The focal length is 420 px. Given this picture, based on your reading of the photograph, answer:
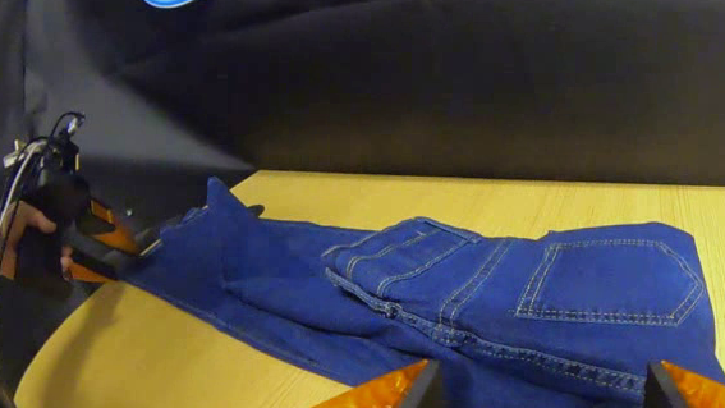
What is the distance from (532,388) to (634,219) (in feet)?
0.774

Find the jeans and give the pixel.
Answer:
(483, 301)

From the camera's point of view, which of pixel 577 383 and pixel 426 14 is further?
pixel 426 14

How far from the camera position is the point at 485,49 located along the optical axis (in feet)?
1.083

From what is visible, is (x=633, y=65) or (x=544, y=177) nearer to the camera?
(x=633, y=65)

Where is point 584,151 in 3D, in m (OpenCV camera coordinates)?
(0.217, -0.060, 0.357)

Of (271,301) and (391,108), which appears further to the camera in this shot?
(391,108)

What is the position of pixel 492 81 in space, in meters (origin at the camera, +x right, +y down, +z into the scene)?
(0.115, -0.130, 0.351)

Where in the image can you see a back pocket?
(611, 280)

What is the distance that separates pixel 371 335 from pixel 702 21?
373 mm

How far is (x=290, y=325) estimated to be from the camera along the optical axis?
0.323 m

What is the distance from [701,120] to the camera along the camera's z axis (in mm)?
263

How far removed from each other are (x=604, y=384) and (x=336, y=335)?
194 millimetres

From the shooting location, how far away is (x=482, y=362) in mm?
208

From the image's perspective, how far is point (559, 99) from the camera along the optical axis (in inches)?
12.93

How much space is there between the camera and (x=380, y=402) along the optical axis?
0.411 ft

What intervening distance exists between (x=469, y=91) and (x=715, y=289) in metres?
0.299

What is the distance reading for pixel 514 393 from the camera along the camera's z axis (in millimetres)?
191

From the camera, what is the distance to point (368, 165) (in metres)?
0.526
